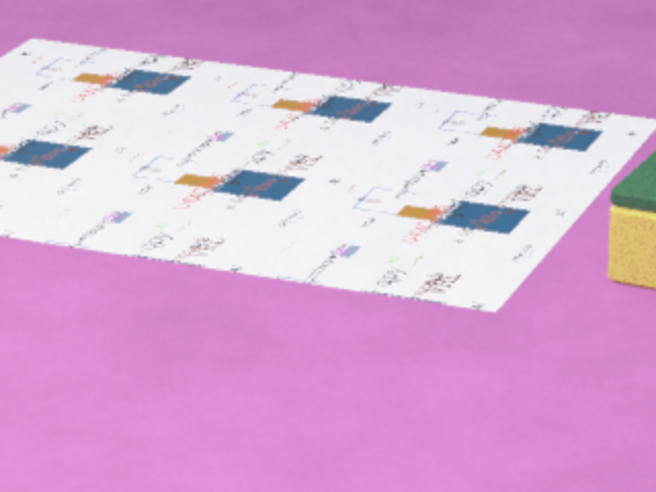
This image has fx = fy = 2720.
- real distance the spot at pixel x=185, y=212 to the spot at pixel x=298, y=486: 231 millimetres
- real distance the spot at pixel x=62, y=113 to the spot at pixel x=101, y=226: 128 millimetres
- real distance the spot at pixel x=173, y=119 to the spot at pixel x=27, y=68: 95 millimetres
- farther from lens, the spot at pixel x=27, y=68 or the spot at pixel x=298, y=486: the spot at pixel x=27, y=68
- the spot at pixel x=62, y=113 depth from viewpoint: 1153 millimetres
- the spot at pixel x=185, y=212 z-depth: 1050 millimetres
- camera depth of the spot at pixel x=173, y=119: 1145 millimetres
